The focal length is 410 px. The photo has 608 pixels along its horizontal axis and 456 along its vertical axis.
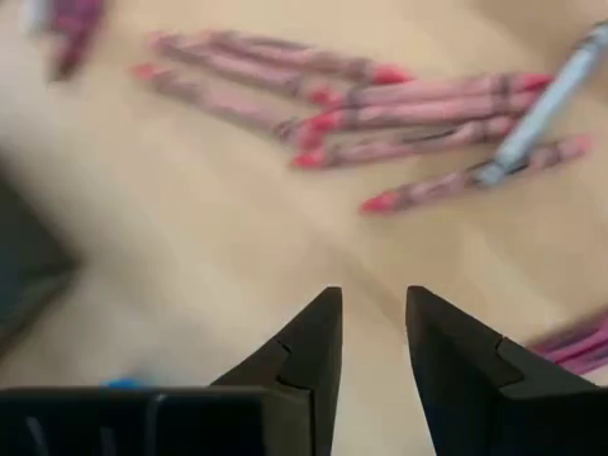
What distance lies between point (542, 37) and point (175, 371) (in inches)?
8.50

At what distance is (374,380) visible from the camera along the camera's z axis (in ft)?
0.573

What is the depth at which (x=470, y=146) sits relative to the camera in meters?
0.162

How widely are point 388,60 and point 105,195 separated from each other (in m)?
0.144

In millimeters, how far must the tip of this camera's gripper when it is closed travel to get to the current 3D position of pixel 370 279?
68

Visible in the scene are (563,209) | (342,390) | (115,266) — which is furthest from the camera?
(115,266)

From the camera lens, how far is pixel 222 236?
189 mm

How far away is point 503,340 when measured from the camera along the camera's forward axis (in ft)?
0.234

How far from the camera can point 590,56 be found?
0.148 metres

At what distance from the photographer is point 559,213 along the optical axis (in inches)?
6.19

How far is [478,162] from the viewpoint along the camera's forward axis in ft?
0.534

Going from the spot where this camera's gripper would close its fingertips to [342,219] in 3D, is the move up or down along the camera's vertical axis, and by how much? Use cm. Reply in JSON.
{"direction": "up", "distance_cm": 2.3}

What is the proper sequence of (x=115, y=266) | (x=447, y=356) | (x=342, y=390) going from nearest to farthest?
1. (x=447, y=356)
2. (x=342, y=390)
3. (x=115, y=266)

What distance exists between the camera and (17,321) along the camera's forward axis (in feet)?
0.612

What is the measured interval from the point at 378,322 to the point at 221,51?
0.137 meters

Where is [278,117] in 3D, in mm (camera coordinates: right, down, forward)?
(-11, -48, 181)

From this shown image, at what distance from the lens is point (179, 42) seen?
0.632 ft

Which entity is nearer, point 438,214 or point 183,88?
point 438,214

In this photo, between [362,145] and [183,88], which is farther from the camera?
[183,88]

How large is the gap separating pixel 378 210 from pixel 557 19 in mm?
106

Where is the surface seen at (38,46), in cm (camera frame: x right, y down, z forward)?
(-12.8, -8.8, 20.9)

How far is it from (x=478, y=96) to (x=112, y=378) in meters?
0.207

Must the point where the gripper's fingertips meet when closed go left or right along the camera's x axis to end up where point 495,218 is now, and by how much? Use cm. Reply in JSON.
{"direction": "right", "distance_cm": 5.9}

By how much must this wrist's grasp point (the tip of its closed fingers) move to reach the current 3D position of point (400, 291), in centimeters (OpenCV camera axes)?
(2.2, 0.8, 6.4)

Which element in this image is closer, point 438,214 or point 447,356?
point 447,356

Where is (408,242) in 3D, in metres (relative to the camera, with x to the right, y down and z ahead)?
(0.045, 0.006, 0.171)

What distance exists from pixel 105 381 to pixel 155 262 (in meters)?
0.063
